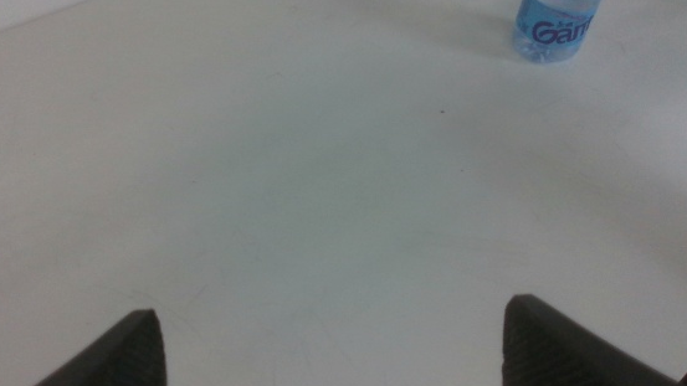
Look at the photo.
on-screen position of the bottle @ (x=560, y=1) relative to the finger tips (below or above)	above
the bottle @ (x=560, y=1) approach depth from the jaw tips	39.9 cm
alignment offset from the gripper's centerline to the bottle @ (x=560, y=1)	19.6 cm right, 5.7 cm up
